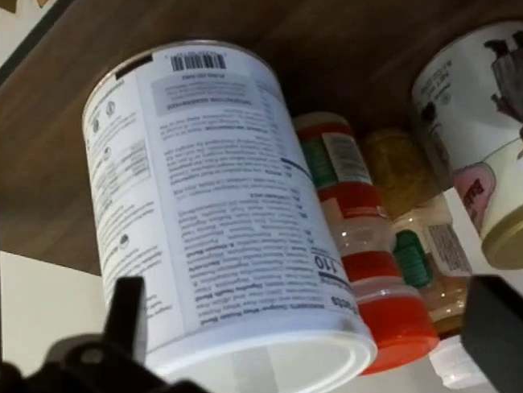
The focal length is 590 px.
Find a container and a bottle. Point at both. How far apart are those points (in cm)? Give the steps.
Container: at (212, 226), depth ~ 21.2 cm
Bottle: at (390, 305), depth ~ 26.0 cm
Offset across the image ~ 8.6 cm
Depth offset = 26.0 - 21.2 = 4.8 cm
Straight-line distance = sqrt(offset across the image**2 + depth offset**2) = sqrt(8.6**2 + 4.8**2) = 9.8 cm
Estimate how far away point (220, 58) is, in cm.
25.6
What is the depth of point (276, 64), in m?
0.283
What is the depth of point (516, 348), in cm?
13.5
